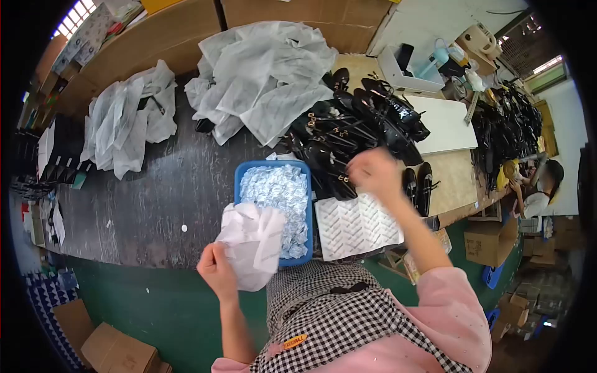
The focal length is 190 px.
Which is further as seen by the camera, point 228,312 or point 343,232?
point 343,232

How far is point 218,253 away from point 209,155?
18.69 inches

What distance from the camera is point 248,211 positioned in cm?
37.4

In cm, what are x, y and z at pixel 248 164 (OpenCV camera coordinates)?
(-17.3, -8.6, 59.2)

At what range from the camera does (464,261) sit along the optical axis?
1548 millimetres

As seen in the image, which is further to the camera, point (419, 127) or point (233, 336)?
point (419, 127)

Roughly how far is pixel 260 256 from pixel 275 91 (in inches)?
20.11

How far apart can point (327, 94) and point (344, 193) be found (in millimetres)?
343

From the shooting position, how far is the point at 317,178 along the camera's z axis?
0.638 metres

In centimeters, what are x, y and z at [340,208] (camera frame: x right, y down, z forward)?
(13.5, 6.2, 66.0)

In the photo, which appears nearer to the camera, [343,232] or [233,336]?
[233,336]

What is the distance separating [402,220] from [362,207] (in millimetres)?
303

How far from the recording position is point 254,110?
1.862 ft

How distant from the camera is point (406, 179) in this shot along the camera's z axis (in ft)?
2.222

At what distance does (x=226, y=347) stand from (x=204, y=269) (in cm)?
19.2

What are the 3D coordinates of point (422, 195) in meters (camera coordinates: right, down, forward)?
(0.483, 0.015, 0.661)

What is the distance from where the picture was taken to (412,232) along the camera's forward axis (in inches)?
13.06

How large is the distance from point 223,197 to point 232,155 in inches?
6.19

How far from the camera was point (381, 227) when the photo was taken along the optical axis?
0.666 meters

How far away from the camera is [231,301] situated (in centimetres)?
30.0

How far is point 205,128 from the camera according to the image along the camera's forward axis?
2.111 feet
